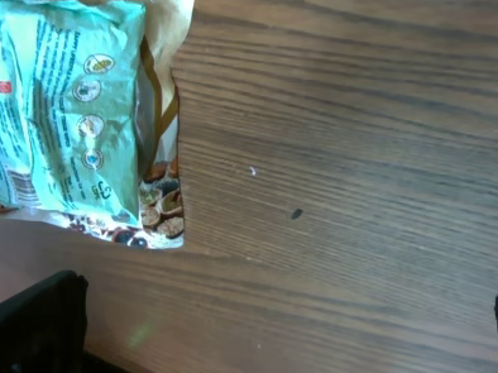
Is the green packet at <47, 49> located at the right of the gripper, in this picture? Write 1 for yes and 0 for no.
0

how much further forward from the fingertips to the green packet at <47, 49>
9.4 centimeters

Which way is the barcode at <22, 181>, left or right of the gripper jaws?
Left

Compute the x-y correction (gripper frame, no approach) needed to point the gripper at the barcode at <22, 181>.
Left: 13.8 centimeters, then down: 2.9 centimeters

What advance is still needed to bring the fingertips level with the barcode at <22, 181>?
10.1 centimeters

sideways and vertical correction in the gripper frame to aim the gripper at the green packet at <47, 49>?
Left: 10.4 centimeters, then up: 3.7 centimeters

